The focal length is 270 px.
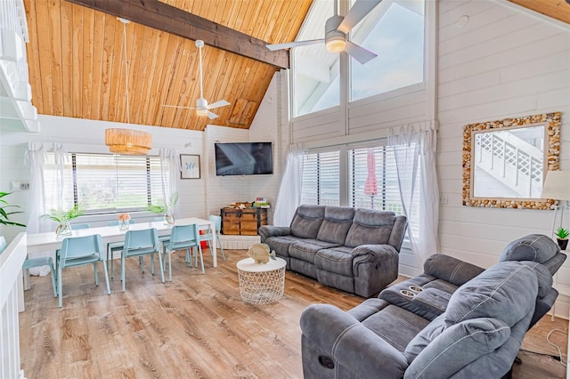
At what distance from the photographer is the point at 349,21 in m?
2.49

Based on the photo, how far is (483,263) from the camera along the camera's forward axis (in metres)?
3.38

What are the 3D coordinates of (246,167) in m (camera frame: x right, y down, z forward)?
(-0.91, -0.51, 6.37)

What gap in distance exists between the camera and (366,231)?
12.9ft

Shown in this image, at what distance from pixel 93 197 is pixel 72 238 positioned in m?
2.40

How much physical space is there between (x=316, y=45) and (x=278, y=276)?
15.1ft

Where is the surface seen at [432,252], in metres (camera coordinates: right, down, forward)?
(2.01, 0.86, 3.71)

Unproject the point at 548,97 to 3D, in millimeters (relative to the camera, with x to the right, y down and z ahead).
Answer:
(2768, -969, 2865)

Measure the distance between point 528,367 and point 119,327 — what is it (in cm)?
362

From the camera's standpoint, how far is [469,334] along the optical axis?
41.0 inches

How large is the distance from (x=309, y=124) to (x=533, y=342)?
4506 mm

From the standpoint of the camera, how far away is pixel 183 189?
6281 mm

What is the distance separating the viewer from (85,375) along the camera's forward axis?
6.85 ft

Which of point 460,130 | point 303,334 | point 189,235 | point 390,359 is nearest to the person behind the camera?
point 390,359

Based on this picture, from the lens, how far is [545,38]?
9.39 feet

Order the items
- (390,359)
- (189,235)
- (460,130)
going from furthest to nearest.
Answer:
(189,235)
(460,130)
(390,359)

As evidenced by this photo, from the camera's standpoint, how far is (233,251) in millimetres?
5777

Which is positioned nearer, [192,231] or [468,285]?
[468,285]

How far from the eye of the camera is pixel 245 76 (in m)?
6.05

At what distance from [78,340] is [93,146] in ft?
12.8

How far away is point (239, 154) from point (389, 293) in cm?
488

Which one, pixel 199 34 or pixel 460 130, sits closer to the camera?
pixel 460 130
